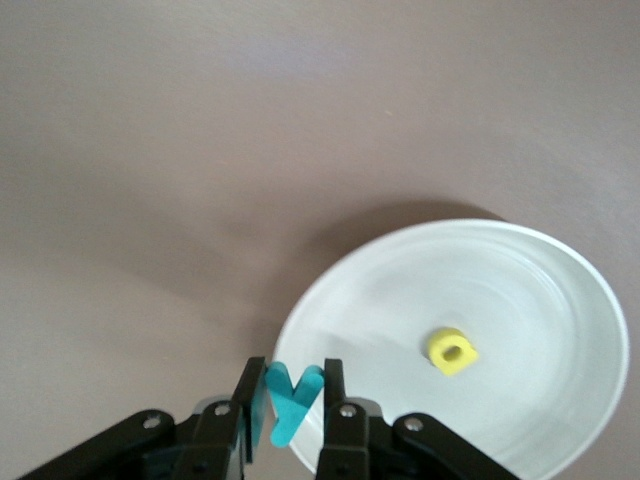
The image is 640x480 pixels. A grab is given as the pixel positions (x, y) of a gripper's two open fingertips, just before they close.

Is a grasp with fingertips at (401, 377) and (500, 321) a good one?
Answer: Yes

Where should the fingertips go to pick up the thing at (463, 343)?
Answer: [[417, 369], [483, 327]]

